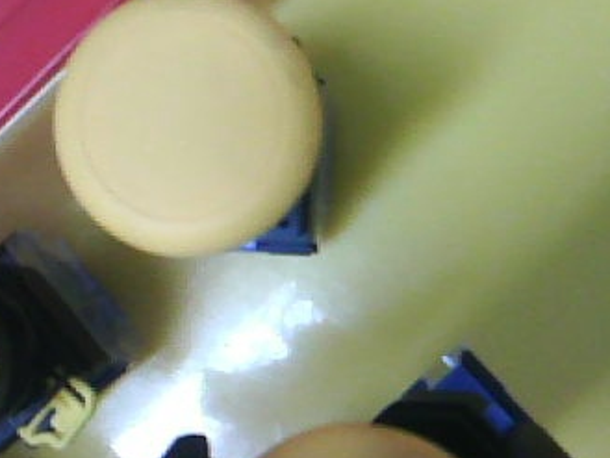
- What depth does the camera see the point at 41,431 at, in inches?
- ~6.9 in
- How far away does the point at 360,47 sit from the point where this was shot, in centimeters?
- ~20.6 cm
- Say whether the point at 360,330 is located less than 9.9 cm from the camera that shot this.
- no
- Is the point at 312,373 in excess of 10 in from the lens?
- no
